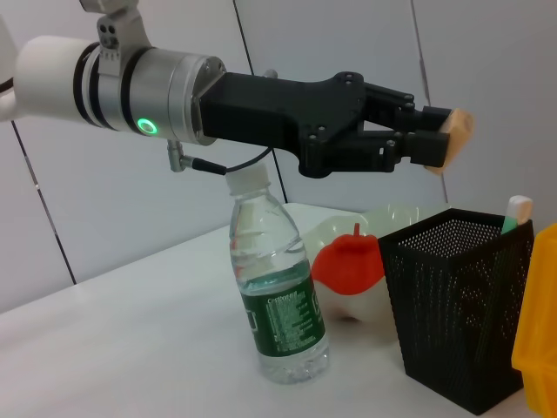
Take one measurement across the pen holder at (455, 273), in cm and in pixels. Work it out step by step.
Actual size ≈ 13.1 cm
Opposite edges: (444, 396), (459, 210)
Size in the image = √((459 − 444)² + (396 − 210)²) = 187 px
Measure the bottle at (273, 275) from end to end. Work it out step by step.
Actual size ≈ 17.5 cm
Opposite edges: (243, 169), (303, 381)
Size in the image = √((303 − 243)² + (381 − 169)²) = 220 px
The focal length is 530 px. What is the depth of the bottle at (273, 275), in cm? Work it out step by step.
Depth = focal length × actual size / size in the image = 530 × 17.5 / 220 = 42.2 cm
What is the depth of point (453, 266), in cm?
31.2
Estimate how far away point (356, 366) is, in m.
0.428
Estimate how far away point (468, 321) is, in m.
0.324
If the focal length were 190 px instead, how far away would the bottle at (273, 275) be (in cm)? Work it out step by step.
Depth = focal length × actual size / size in the image = 190 × 17.5 / 220 = 15.1 cm
